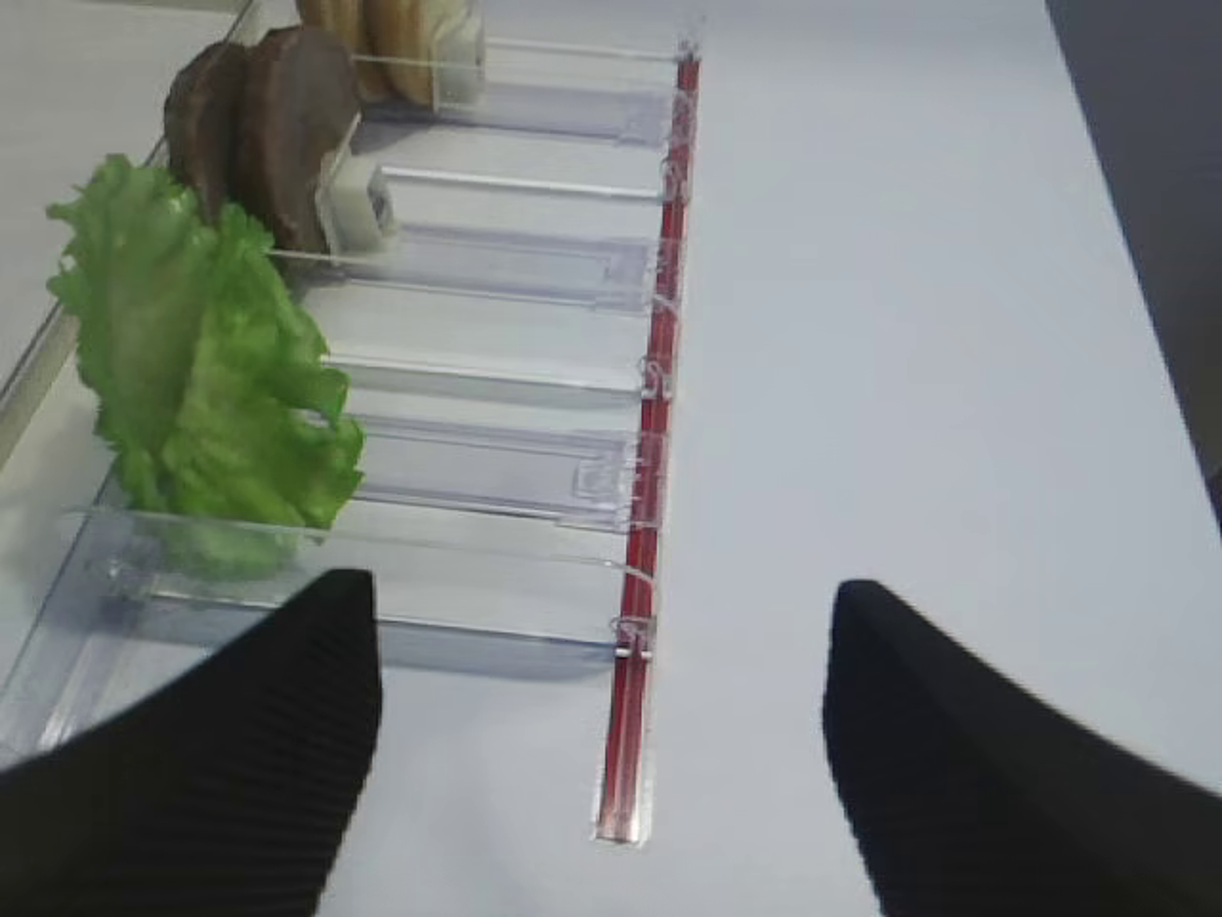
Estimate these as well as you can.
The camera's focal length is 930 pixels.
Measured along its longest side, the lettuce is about 4.4 inches.
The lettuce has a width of 2.4 inches.
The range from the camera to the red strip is 11.1 inches.
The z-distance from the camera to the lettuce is 11.0 inches.
